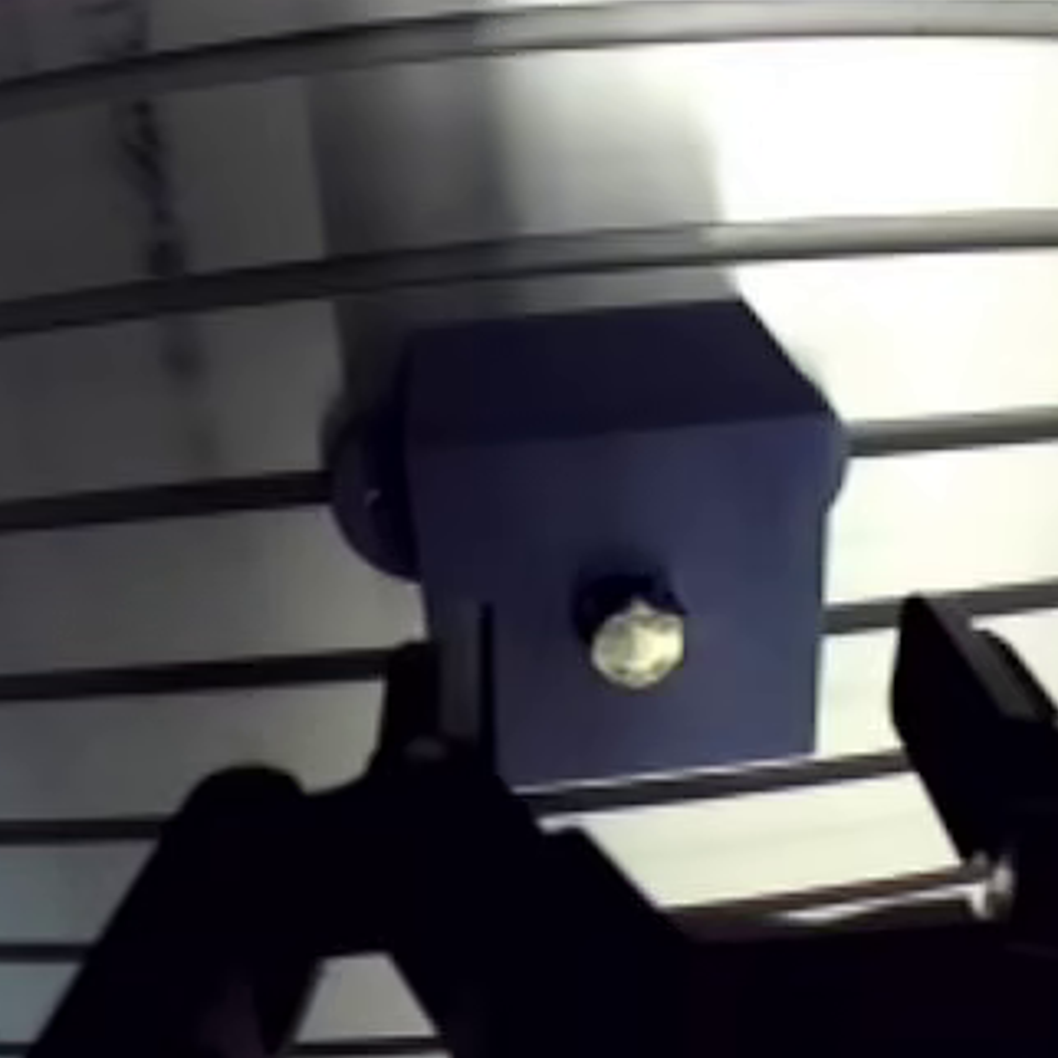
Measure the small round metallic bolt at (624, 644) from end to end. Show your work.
Physical size ≈ 1.6 cm
Endpoints: (593, 644), (681, 644)
Size in the image = 681 − 593 = 88 px
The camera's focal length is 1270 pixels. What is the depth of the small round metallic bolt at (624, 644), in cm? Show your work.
Depth = focal length × physical size ÷ size in the image = 1270 × 1.6 ÷ 88 = 23.1 cm
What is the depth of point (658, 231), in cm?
27.5
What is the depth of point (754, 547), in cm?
22.3
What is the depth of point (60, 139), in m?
0.255
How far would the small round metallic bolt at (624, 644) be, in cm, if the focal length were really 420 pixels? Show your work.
Depth = focal length × physical size ÷ size in the image = 420 × 1.6 ÷ 88 = 7.6 cm
